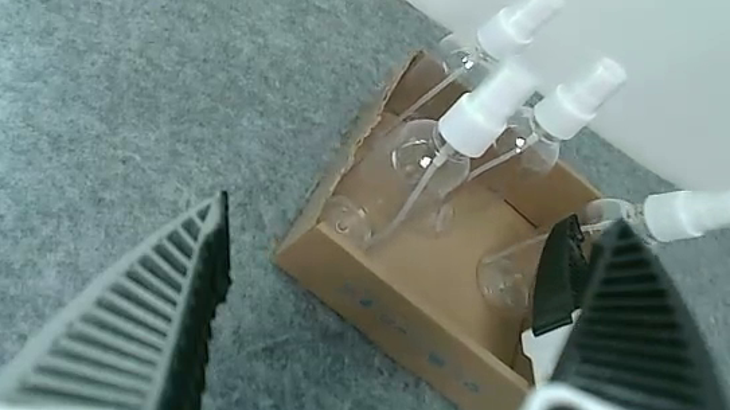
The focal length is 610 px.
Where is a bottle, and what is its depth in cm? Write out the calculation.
Pixel: (399, 184)
Edge pixels: (399, 127), (467, 174)
Apparent span = √((467 - 399)² + (174 - 127)²) = 83 px
Actual span ≈ 4.0 cm
Distance from the camera = focal length × actual span / apparent span = 610 × 4.0 / 83 = 29.4 cm
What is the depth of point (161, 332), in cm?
9.1
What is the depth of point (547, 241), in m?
0.327
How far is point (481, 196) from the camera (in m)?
0.429
